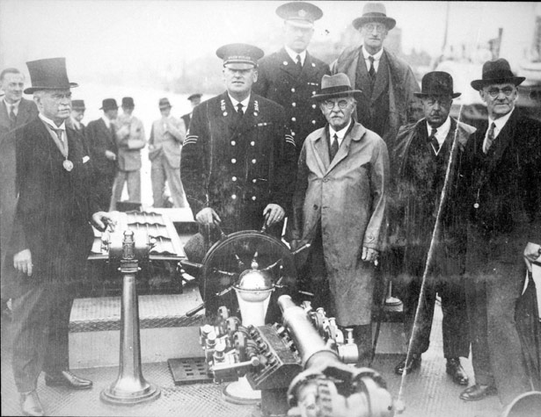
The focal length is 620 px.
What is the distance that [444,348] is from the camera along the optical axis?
3686 millimetres

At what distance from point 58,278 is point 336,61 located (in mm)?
2064

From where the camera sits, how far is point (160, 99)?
16.0 ft

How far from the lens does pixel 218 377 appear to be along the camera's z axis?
2.84 m

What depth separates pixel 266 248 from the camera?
328 centimetres

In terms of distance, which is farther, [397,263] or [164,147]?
[164,147]

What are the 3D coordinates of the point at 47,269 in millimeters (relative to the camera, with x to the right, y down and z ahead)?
(-1158, 319, 3216)

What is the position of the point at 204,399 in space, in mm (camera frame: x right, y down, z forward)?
(-353, 1020, 3315)

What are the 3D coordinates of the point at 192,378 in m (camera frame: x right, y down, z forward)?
(-0.44, 0.95, 3.45)

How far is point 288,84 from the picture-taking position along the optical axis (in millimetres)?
3840

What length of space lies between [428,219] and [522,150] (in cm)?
66

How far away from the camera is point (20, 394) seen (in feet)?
10.0

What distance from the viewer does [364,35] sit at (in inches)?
146

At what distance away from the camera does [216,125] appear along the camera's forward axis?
3594 mm

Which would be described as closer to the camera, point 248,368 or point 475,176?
point 248,368

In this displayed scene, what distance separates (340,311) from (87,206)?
1524mm

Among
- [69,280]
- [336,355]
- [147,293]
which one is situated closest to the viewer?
[336,355]

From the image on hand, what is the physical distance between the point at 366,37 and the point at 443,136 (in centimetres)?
76

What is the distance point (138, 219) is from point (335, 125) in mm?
1457

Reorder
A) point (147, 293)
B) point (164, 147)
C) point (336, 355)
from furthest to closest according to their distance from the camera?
1. point (164, 147)
2. point (147, 293)
3. point (336, 355)

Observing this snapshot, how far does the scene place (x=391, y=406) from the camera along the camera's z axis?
2435mm

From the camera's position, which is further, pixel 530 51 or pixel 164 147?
pixel 164 147

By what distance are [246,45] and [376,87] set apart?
0.85 m
